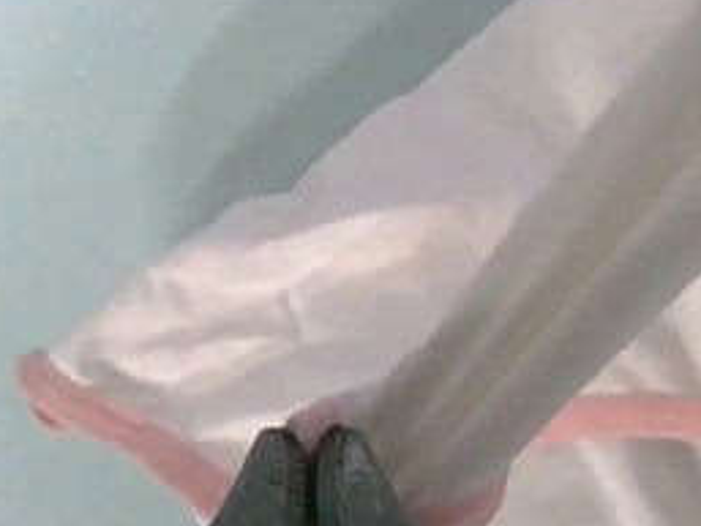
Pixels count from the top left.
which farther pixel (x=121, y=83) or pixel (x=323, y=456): Pixel (x=121, y=83).
